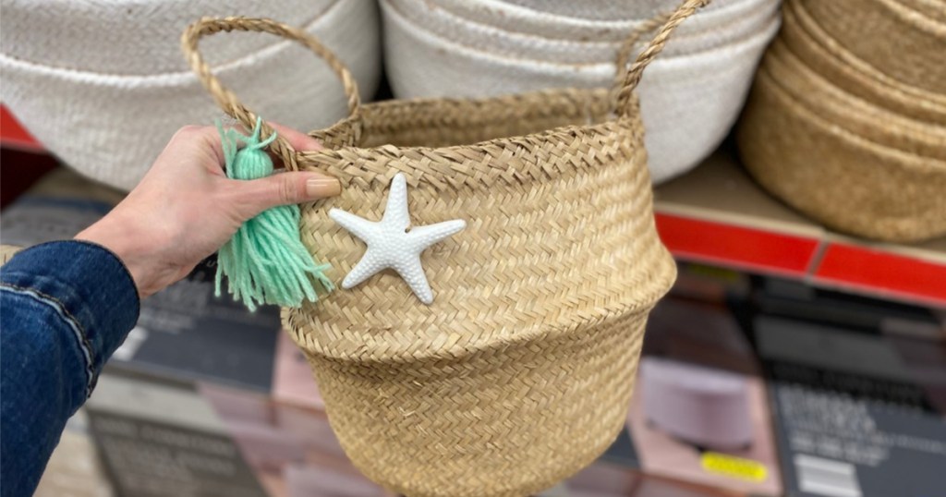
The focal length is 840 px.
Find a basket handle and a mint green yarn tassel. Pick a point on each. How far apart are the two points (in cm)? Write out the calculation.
Basket handle: at (232, 99), depth ≈ 55.0 cm
Mint green yarn tassel: at (266, 237), depth ≈ 56.2 cm
Gap in the image plane ≈ 9.3 cm
Depth gap = 56.2 - 55.0 = 1.2 cm
Straight-line distance = √(gap in the image plane² + depth gap²) = √(9.3² + 1.2²) = 9.4 cm
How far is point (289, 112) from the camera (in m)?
0.717
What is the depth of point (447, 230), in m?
0.550
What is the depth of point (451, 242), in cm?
56.5
